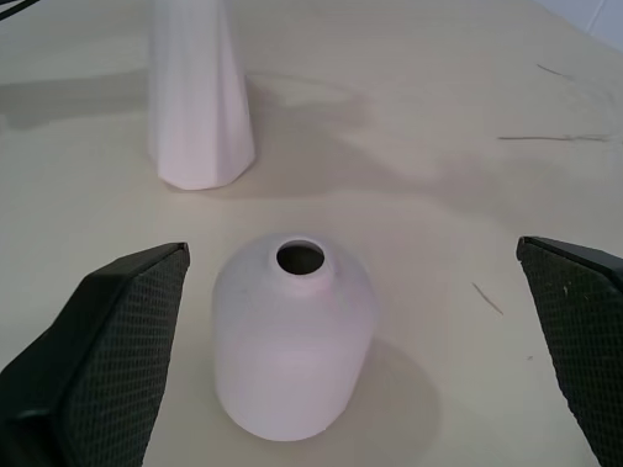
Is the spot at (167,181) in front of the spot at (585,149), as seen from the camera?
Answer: yes
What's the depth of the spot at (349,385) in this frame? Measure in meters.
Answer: about 0.21 m
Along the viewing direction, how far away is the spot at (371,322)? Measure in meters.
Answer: about 0.20 m
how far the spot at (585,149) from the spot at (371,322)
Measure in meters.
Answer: about 0.36 m
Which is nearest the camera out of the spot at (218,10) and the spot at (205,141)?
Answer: the spot at (218,10)
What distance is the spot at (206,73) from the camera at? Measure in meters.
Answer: about 0.30 m
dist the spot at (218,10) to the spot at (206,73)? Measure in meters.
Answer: about 0.04 m
